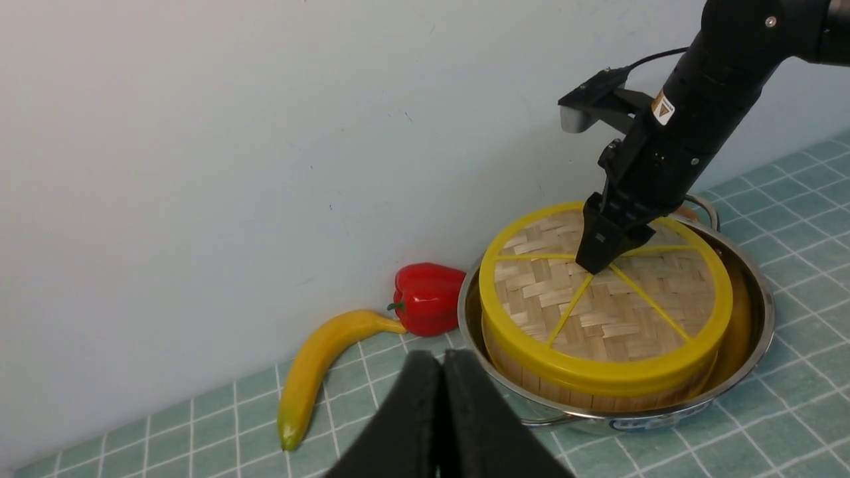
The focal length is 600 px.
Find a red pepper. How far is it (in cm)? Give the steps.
Location: (429, 281)
Edges: (420, 335), (430, 263)
Apparent span = √((430 - 420)² + (335 - 263)²) = 73 px
Physical span ≈ 7.7 cm
Distance from the camera = focal length · physical span / apparent span = 600 · 7.7 / 73 = 63.3 cm
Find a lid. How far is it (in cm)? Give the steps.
Location: (615, 330)
Edges: (479, 279), (727, 322)
Apparent span = √((727 - 479)² + (322 - 279)²) = 252 px
Physical span ≈ 20.8 cm
Distance from the camera = focal length · physical span / apparent span = 600 · 20.8 / 252 = 49.5 cm
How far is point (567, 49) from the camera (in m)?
0.59
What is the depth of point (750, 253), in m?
0.67
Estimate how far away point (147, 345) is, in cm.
61.0
